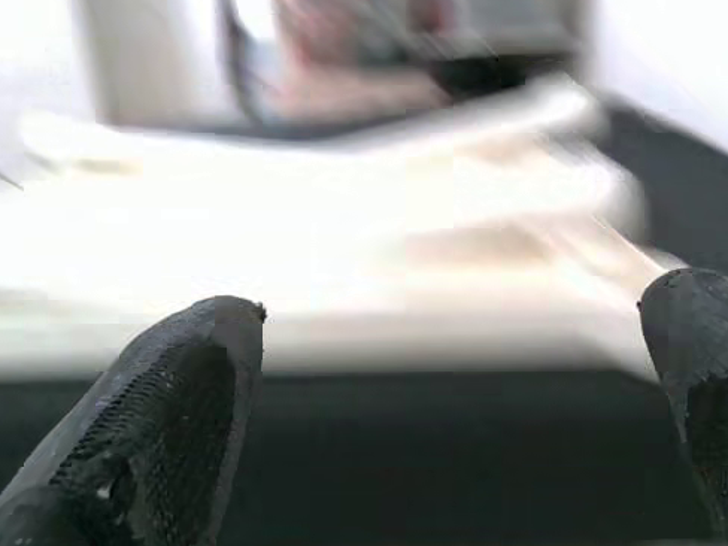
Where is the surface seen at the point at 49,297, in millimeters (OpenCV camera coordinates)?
(-181, 14, 367)

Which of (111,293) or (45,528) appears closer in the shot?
(45,528)

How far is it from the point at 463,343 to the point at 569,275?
0.215 feet

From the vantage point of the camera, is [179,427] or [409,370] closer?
[179,427]

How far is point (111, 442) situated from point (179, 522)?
0.044 ft

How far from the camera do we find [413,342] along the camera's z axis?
1.031ft

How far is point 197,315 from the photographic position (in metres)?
0.087

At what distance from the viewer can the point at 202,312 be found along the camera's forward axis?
89 mm

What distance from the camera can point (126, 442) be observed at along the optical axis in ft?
0.210

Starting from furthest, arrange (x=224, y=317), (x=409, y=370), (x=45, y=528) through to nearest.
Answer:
(x=409, y=370) > (x=224, y=317) > (x=45, y=528)

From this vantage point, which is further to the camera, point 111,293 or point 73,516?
point 111,293

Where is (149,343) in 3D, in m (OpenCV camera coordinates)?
(-0.027, 0.009, 0.079)

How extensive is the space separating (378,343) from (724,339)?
0.814ft

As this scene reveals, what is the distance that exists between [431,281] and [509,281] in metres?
0.041

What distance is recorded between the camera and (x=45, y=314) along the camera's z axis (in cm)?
37.2

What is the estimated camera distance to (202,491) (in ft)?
0.246

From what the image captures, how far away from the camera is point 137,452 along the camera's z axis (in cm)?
6.4

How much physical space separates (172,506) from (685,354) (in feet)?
0.223

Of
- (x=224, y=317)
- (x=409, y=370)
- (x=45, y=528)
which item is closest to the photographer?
(x=45, y=528)

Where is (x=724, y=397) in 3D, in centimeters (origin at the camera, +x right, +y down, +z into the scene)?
(4.5, 1.5, 7.3)

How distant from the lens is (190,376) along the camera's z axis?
0.075m

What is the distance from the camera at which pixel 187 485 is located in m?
0.072
